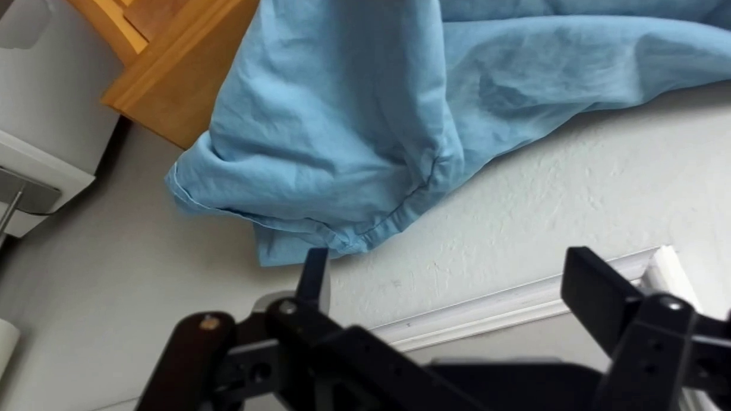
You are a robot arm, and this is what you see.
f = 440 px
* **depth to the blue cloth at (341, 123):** 11.6 in
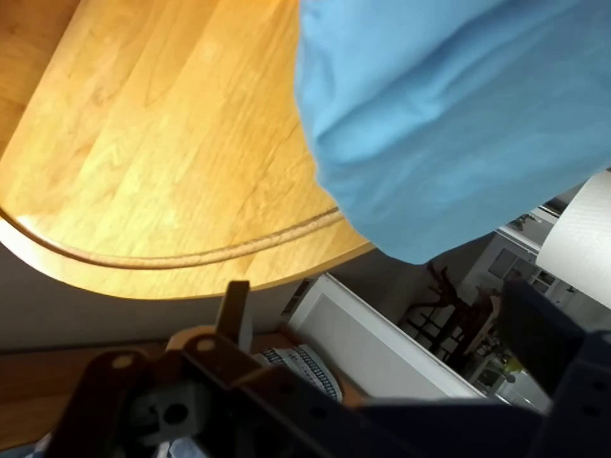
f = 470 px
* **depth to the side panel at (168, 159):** 12.4 in
